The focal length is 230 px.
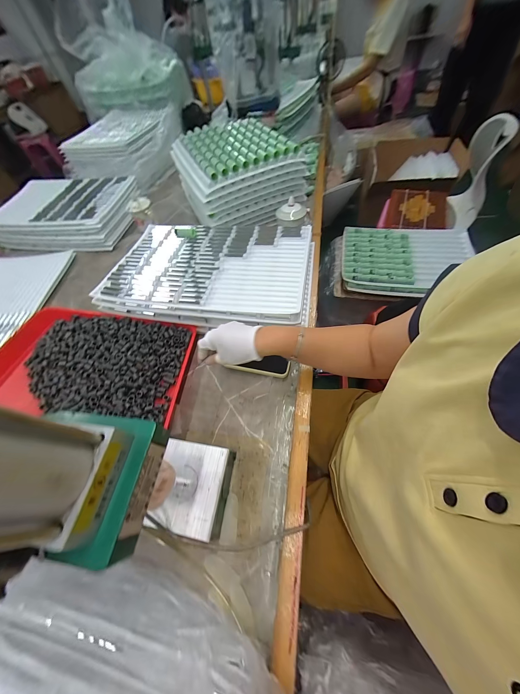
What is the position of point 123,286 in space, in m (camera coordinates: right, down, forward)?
(-0.326, -0.144, 0.548)

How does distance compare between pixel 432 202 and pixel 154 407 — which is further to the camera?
pixel 432 202

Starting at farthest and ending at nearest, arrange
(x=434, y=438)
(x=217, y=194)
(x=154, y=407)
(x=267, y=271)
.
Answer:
1. (x=217, y=194)
2. (x=267, y=271)
3. (x=154, y=407)
4. (x=434, y=438)

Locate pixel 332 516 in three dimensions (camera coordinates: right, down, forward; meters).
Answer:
(0.137, 0.320, 0.433)

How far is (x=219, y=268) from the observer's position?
0.566m

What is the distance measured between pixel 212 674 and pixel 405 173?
7.518 ft

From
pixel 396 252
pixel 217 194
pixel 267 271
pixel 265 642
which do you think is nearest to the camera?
pixel 265 642

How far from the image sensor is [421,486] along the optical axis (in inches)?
8.38

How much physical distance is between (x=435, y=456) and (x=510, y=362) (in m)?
0.098

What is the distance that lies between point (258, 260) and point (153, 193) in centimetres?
80.3

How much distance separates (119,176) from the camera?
96.8 cm

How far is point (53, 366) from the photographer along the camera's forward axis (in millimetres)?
491

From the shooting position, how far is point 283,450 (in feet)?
1.360

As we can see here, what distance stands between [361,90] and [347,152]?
0.867 metres

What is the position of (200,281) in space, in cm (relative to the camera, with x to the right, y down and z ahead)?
(-14.1, -15.5, 54.6)

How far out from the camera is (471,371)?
0.188 meters

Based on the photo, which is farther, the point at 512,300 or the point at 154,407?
the point at 154,407

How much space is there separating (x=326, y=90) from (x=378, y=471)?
1.977 metres

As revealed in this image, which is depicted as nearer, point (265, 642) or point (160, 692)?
point (160, 692)

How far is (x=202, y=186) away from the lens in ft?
1.980

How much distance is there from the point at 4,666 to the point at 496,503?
46.5cm

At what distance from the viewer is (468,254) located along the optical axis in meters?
0.840

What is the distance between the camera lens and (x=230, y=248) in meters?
0.611
